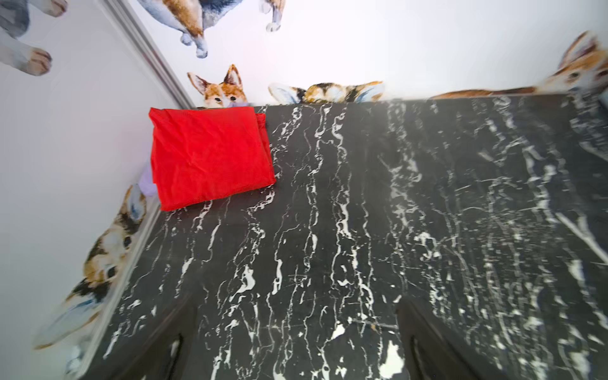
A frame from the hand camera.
Operator: Camera-to-cloth located at (212, 161) range (cm)?
Robot: ~43.4cm
Operator: With respect to the gripper, is the cloth located at (212, 161) located on the left or on the right?
Robot: Left
